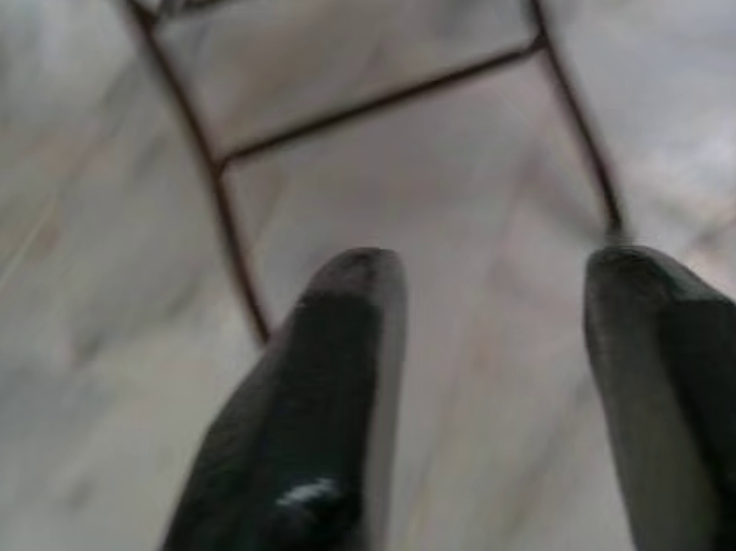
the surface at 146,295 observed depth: 88.4 cm.
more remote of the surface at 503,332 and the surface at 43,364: The surface at 43,364.
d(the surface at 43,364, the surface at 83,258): 13.1 cm.
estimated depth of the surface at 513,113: 84.3 cm.
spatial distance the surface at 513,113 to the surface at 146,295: 48.9 cm.
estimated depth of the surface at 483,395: 74.9 cm.
